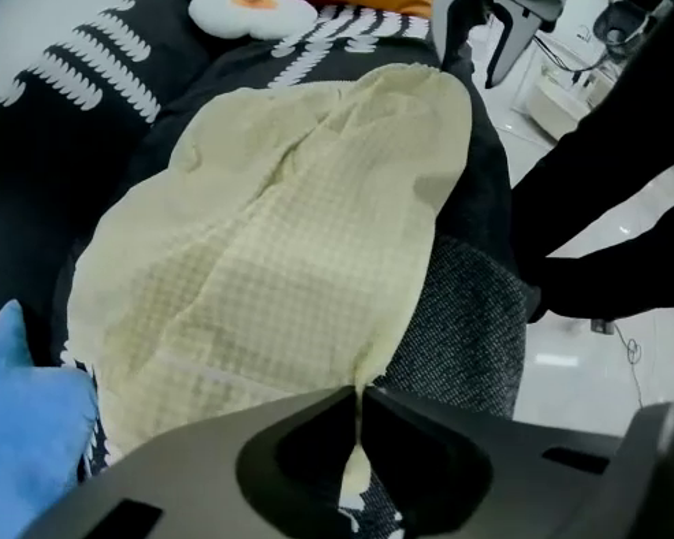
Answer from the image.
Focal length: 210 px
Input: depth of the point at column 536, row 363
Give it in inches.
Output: 14.8 inches
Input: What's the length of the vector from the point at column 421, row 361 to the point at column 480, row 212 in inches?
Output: 4.7 inches
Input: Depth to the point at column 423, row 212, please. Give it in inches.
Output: 4.8 inches
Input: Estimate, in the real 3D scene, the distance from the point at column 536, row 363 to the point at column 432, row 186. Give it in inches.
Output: 24.0 inches
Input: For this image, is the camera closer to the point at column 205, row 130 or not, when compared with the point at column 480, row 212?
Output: no
